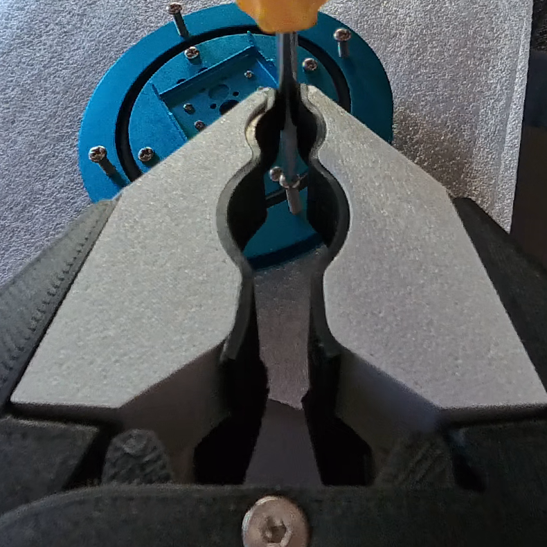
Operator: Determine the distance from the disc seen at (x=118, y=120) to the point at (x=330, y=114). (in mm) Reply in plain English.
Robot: The disc seen at (x=118, y=120) and the point at (x=330, y=114) sit about 111 mm from each other.
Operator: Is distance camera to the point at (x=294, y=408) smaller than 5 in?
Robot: no
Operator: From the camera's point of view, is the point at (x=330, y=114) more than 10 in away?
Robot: no
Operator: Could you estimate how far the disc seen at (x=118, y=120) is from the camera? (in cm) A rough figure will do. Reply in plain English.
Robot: The disc seen at (x=118, y=120) has a depth from the camera of 20 cm.
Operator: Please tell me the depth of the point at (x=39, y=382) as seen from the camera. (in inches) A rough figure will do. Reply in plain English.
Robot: The distance between the lens and the point at (x=39, y=382) is 3 in.
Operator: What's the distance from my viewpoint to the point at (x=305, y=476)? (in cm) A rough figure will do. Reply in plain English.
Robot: The point at (x=305, y=476) lies at roughly 18 cm from the camera.
